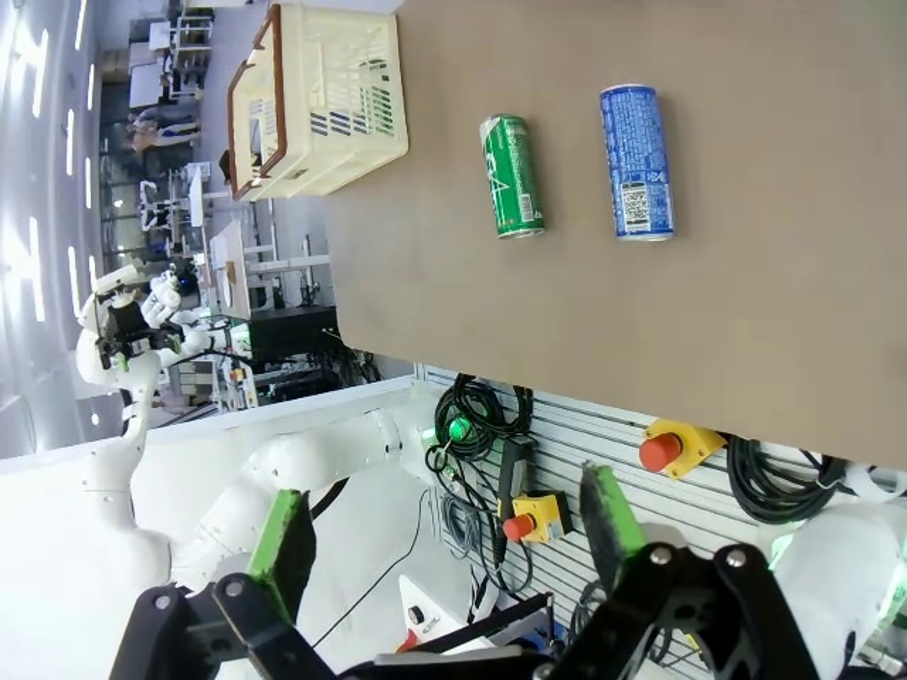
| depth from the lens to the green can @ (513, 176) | 52 centimeters. |
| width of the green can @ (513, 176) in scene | 5 centimeters. |
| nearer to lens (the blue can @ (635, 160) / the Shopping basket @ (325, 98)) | The blue can. |
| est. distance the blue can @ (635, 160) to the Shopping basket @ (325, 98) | 48 centimeters. |
